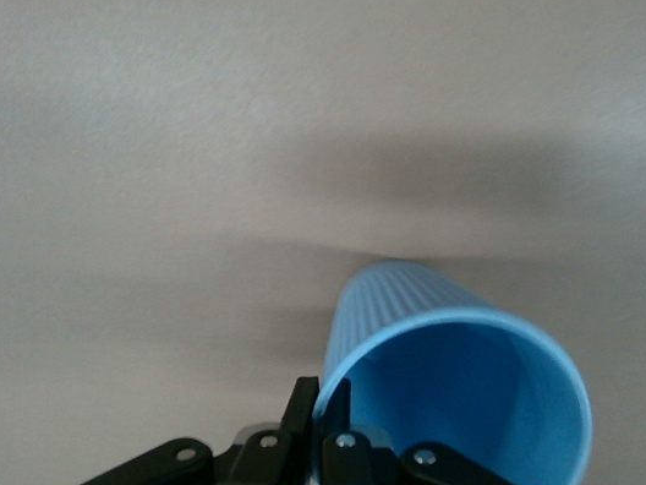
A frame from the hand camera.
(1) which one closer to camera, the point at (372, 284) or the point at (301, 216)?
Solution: point at (372, 284)
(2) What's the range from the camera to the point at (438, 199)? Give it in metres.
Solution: 0.215
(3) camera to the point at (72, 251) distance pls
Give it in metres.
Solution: 0.231
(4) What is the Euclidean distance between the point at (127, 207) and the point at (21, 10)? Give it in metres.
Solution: 0.092
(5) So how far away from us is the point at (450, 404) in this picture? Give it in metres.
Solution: 0.197
